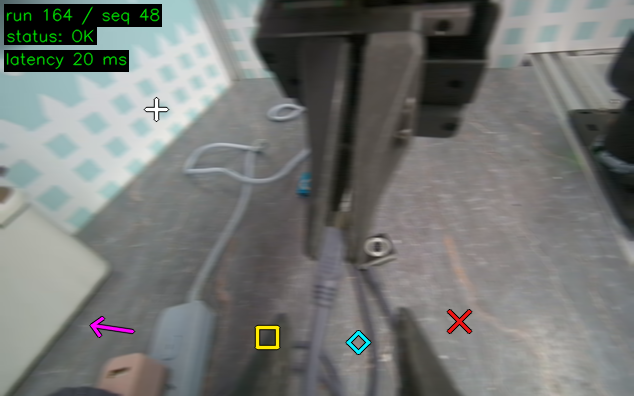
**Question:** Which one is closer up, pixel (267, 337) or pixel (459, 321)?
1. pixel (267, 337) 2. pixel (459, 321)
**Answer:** 1

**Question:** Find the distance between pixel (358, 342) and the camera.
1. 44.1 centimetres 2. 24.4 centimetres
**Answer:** 2

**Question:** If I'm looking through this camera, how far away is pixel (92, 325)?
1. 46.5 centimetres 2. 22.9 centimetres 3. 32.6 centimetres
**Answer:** 3

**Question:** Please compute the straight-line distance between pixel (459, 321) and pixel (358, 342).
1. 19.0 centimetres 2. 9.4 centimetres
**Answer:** 2

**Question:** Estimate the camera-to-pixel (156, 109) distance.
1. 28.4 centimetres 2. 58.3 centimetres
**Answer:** 2

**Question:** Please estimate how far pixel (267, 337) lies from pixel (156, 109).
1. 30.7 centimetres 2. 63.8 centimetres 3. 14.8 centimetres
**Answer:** 2

